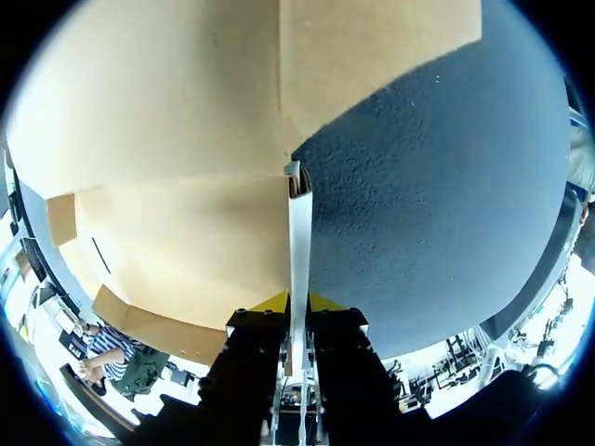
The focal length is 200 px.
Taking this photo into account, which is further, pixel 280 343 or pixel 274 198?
pixel 274 198

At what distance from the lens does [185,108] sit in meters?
0.06

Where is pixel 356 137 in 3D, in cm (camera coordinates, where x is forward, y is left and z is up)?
(7.4, -2.4, 3.6)

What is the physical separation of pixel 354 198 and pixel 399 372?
3534 millimetres

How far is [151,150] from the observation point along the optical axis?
2.82 inches

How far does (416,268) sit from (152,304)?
22.5 cm

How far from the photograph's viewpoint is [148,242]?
0.323 feet

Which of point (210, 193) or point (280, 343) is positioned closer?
point (280, 343)

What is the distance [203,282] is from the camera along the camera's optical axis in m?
0.11

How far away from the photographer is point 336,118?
7.0 centimetres

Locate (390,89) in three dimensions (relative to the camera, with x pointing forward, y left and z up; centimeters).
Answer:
(6.2, -3.9, 5.7)

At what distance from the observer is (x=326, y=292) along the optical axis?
0.12m

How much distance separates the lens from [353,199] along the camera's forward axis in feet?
0.29

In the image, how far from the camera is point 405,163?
0.257 ft

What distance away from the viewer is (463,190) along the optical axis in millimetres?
83

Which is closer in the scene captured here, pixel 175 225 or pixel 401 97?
pixel 401 97

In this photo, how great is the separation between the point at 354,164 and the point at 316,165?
0.66 inches

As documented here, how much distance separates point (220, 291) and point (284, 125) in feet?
0.35

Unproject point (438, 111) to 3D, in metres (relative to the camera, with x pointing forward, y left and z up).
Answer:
(0.063, -0.065, 0.053)

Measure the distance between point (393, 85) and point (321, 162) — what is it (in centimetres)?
4.9

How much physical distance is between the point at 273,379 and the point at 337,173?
83 mm
